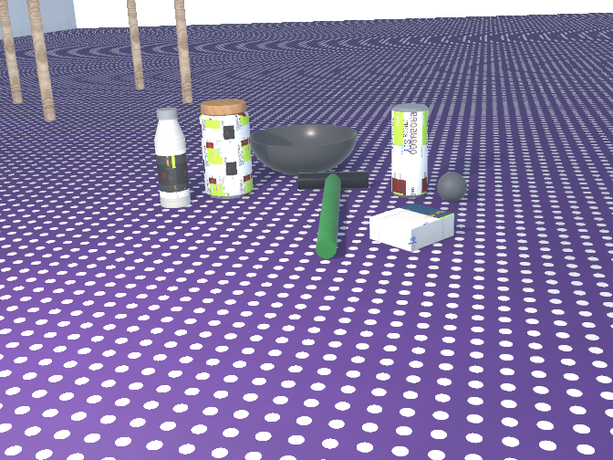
Compute the depth of the bowl at (303, 155) in camera coordinates. Answer: Roughly 120.7 cm from the viewpoint.
Tell me the distance from the camera to the spot at pixel (417, 129). Answer: The camera is 108.4 cm from the spot at pixel (417, 129).
How far does the ball at (451, 186) lie from the point of view of this shot? Answer: About 107.0 cm.
Is the jar at (226, 148) or is the spot at pixel (431, 238) the farther one from the camera? Answer: The more distant is the jar at (226, 148).
